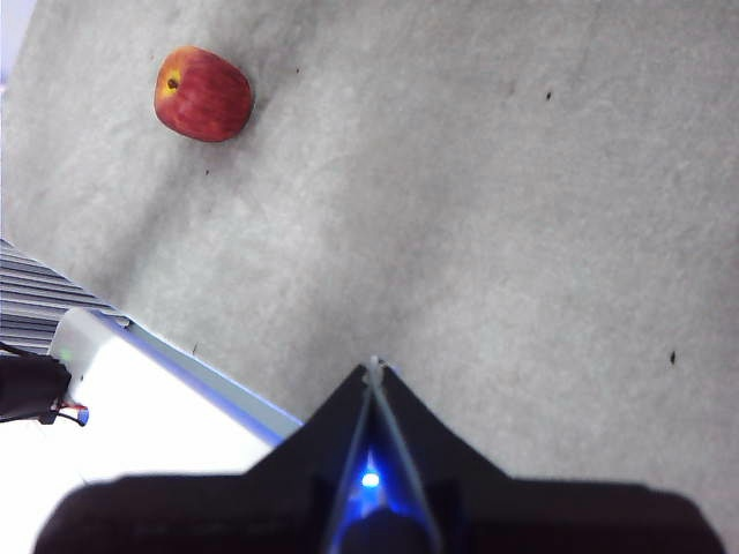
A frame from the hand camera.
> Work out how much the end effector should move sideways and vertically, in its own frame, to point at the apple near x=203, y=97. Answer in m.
Left by 0.136 m; up by 0.054 m.
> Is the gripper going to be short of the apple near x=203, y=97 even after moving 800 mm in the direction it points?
No.
